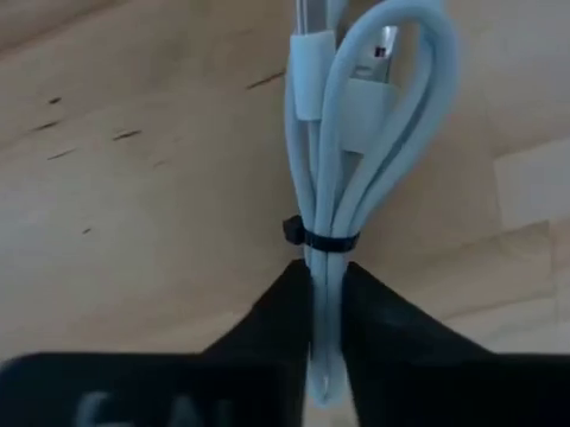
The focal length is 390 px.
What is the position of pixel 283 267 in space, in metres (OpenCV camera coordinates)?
(0.000, 0.015, 0.106)

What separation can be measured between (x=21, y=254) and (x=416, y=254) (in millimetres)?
108

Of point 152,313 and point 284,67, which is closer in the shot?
point 284,67

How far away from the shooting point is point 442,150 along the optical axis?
9.2cm

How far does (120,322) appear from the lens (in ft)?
0.378

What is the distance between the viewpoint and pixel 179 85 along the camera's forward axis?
8.8 cm

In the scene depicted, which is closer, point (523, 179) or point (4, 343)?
point (523, 179)

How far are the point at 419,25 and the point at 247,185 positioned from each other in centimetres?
5.2

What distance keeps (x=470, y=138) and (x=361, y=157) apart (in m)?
0.027

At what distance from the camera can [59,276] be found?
0.109m

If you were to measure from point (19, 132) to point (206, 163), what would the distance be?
4.5 cm

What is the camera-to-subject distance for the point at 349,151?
3.45 inches

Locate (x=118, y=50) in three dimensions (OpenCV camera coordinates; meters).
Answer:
(-0.037, -0.036, 0.085)

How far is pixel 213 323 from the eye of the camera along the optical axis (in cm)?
11.4

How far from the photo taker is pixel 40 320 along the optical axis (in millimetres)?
116

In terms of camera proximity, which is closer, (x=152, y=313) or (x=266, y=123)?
(x=266, y=123)

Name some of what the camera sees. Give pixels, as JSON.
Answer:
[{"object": "white-grey USB-C cable", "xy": [355, 131]}]

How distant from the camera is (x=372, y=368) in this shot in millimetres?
73
